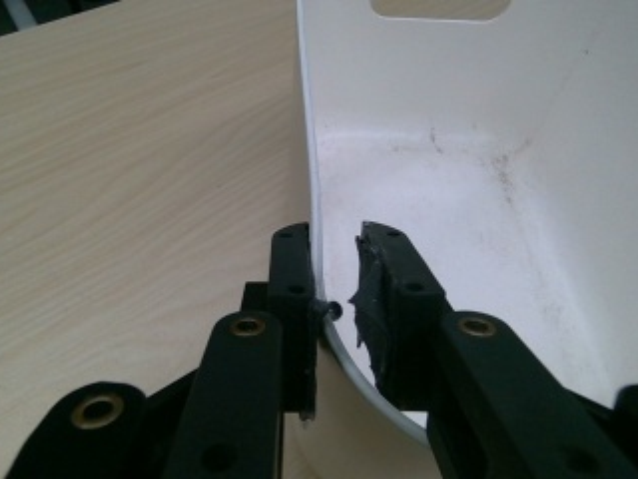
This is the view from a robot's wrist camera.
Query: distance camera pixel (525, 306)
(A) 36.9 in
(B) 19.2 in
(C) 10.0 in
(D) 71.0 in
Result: C
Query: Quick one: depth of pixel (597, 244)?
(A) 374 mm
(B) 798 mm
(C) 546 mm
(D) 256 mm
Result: D
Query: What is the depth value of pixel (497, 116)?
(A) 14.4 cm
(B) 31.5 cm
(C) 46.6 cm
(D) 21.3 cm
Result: B
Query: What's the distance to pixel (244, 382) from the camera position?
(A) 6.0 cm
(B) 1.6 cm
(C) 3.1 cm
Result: A
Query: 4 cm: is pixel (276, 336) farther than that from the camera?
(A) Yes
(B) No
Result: A
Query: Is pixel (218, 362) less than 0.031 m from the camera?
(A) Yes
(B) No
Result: B
